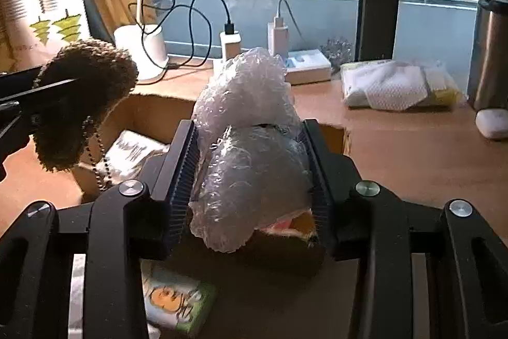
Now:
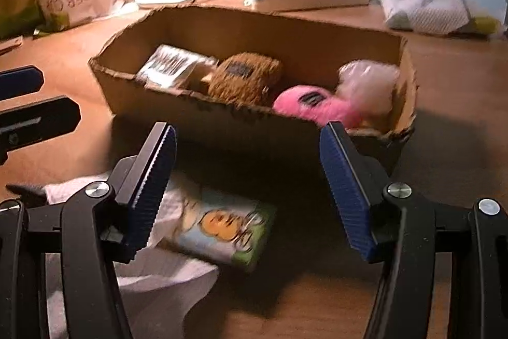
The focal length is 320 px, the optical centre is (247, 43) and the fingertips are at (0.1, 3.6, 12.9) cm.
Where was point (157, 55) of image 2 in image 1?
[120, 141]
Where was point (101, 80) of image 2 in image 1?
[69, 166]
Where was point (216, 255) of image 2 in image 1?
[162, 322]
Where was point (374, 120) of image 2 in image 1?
[302, 218]
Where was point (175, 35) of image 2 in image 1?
[138, 121]
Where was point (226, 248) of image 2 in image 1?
[171, 318]
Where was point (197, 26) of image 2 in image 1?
[157, 114]
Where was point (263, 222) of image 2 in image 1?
[202, 299]
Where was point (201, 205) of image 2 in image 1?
[152, 281]
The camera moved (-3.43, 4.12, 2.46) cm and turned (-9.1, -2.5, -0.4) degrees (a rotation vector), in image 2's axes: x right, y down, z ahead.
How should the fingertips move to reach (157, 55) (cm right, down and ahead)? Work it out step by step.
Same point in image 1: (120, 141)
Lens distortion: too large to triangulate
Estimated depth: about 31.1 cm
Right of the camera: about -9.0 cm
Down from the camera: about 1.2 cm
From the fingertips = (right, down, depth) - fingertips = (-9.0, 1.2, 31.1) - (0.1, 3.6, 12.9) = (-9.1, -2.4, 18.2) cm
Would closing now pinch that exact spot? no
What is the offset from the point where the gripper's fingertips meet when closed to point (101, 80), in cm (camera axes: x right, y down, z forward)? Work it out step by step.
Same point in image 1: (69, 166)
Lens distortion: too large to triangulate
Estimated depth: about 25.5 cm
Right of the camera: about -12.6 cm
Down from the camera: about 3.2 cm
From the fingertips = (right, down, depth) - fingertips = (-12.6, 3.2, 25.5) - (0.1, 3.6, 12.9) = (-12.7, -0.4, 12.6) cm
Would closing now pinch that exact spot? no
